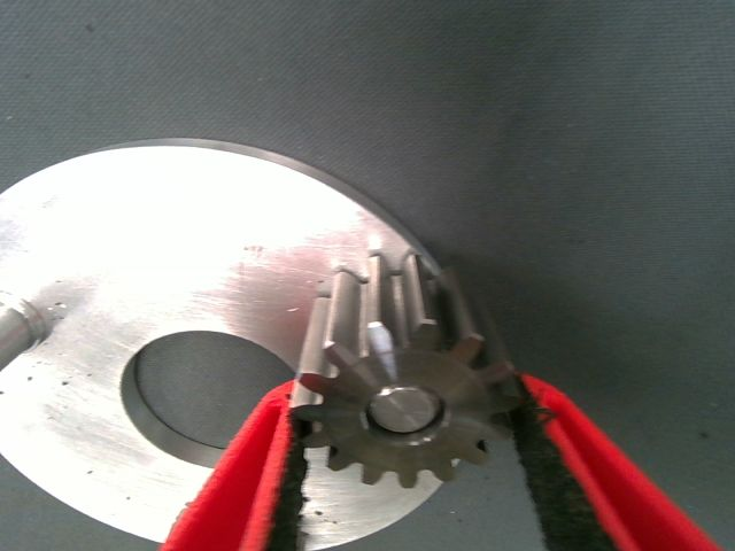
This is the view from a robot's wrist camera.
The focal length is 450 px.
the spot at pixel 498,109 distance from lens - 0.094 m
the spot at pixel 155,344 distance from lens - 0.120 m
range to the spot at pixel 716,28 - 0.088 m
